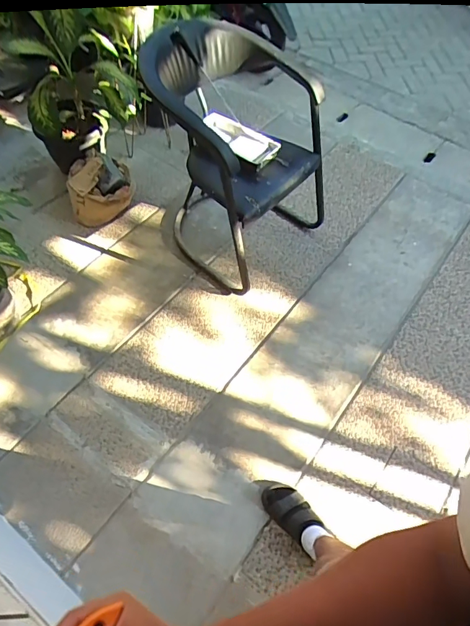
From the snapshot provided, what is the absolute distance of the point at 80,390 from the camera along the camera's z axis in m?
1.617

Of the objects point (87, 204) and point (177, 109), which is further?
point (87, 204)

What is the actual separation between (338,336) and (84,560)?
1196mm

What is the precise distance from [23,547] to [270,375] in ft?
3.174

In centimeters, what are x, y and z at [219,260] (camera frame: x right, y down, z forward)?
(-7.0, -24.3, 203.3)

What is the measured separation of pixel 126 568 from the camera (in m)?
1.290

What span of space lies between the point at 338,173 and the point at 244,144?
0.854 m

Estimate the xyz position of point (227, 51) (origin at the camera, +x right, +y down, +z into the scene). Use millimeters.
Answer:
(-27, -919, 1557)

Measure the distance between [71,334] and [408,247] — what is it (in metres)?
1.604

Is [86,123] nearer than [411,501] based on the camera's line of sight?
No

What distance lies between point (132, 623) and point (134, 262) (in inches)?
66.72

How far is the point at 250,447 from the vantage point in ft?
5.059

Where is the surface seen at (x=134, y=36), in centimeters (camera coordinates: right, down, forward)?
(-39.1, -107.2, 172.2)

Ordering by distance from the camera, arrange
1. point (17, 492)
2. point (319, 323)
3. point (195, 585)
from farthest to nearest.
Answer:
point (319, 323) → point (17, 492) → point (195, 585)

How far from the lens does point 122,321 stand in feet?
5.934

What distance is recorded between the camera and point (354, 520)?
141.1 cm

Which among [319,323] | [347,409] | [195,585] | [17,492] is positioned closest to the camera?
[195,585]

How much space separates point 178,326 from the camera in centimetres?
180.1

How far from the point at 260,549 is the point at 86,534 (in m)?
0.539

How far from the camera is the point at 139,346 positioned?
1759 mm

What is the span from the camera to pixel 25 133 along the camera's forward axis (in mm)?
2311

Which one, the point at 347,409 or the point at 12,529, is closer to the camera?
the point at 12,529

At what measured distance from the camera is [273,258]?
2068mm
